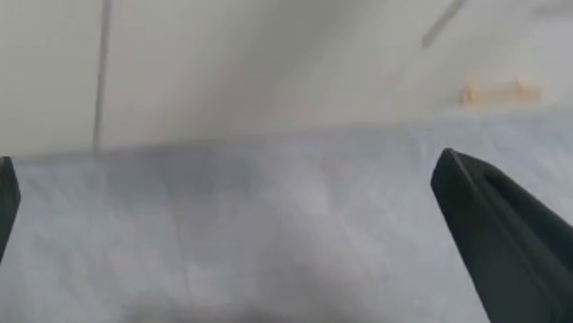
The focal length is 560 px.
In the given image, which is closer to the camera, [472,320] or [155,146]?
[155,146]

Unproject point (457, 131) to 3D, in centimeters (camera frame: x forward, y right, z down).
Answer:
(116.8, 32.4, -5.6)

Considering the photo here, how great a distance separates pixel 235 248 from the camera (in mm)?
906

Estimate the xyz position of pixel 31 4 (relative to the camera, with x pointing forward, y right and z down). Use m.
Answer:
(0.495, -0.233, -0.146)

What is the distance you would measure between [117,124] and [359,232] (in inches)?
18.54

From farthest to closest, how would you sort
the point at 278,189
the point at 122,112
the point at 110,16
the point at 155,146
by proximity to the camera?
the point at 278,189
the point at 155,146
the point at 122,112
the point at 110,16

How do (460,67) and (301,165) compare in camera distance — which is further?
(301,165)

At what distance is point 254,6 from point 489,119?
0.749m

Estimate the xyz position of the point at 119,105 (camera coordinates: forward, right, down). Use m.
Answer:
(0.694, -0.211, -0.071)

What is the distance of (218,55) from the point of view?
2.186 feet

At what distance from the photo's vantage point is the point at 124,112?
71.5cm

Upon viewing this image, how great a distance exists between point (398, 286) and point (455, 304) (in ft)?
0.349

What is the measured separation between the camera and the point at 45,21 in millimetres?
521

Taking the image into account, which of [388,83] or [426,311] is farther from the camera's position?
[426,311]

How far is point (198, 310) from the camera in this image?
83.8 centimetres

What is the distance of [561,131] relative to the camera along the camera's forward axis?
1.268 metres

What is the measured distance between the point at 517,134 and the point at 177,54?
823 millimetres

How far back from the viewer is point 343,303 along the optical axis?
933 millimetres

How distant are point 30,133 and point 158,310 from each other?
32.3 cm

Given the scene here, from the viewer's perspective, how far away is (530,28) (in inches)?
33.32

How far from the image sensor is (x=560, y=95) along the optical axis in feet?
3.637

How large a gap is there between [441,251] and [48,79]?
73.7cm

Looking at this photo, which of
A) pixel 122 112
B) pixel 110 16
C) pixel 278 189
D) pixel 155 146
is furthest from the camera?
pixel 278 189
